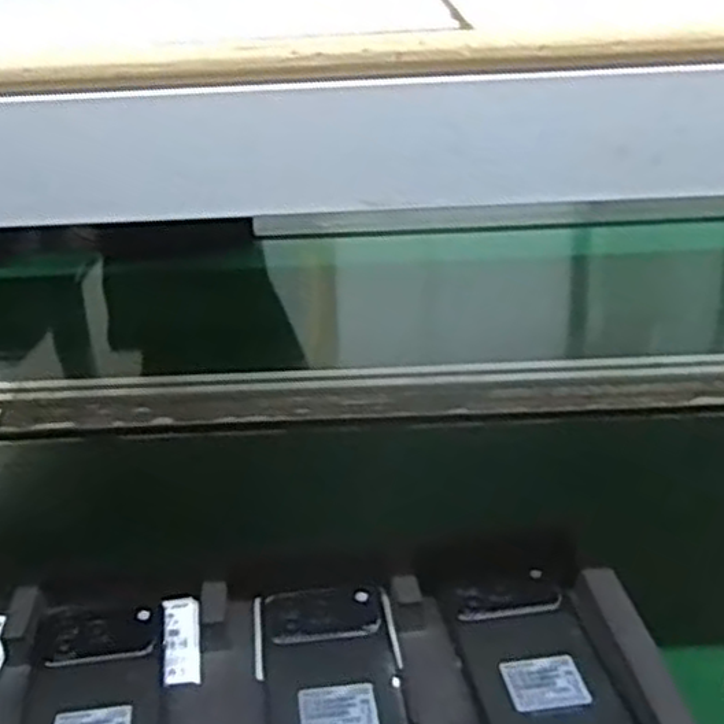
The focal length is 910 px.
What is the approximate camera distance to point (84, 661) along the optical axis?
509 millimetres

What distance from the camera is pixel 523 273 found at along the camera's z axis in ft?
8.633

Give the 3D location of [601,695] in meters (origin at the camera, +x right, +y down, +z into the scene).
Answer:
(0.126, 0.177, 0.477)

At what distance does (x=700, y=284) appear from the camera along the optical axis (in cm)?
228.0

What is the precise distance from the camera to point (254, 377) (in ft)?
3.294

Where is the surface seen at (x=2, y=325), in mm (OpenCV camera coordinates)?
(-579, -57, 1449)

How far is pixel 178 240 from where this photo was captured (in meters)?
1.326

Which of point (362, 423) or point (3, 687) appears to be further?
point (362, 423)

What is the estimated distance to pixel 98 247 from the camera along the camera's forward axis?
4.296 ft

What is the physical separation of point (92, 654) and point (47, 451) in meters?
0.417

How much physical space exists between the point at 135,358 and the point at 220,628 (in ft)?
2.927

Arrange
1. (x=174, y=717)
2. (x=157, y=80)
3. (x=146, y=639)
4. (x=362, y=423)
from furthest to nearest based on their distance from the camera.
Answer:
1. (x=362, y=423)
2. (x=146, y=639)
3. (x=174, y=717)
4. (x=157, y=80)

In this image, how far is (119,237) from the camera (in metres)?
1.306

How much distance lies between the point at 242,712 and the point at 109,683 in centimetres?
7.9

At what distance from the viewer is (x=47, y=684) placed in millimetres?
490

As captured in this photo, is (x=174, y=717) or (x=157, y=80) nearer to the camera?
(x=157, y=80)

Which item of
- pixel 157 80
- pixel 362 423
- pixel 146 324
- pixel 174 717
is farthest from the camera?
pixel 146 324

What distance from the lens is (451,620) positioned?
541mm

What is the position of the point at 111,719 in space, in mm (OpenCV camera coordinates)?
(-134, 191, 471)

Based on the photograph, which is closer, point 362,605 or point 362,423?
point 362,605

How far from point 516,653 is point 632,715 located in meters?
0.073

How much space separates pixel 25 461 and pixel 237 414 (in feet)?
0.707

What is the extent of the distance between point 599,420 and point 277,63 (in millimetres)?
630
